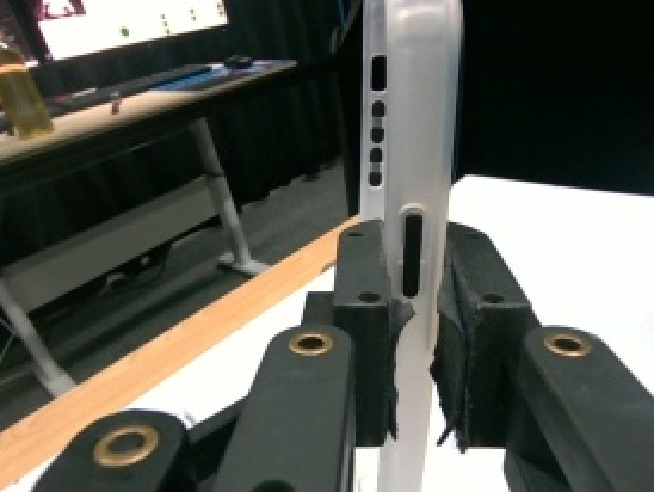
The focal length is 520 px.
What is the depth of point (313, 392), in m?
0.066
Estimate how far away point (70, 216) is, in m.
1.743
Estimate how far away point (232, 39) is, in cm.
222.2
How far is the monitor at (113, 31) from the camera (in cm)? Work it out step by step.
Actual size: about 47.3 cm
Opposite edges: (39, 31), (204, 31)
Apparent size = 204 - 39 = 165 px
Depth = focal length * actual size / apparent size = 520 * 47.3 / 165 = 149.1 cm
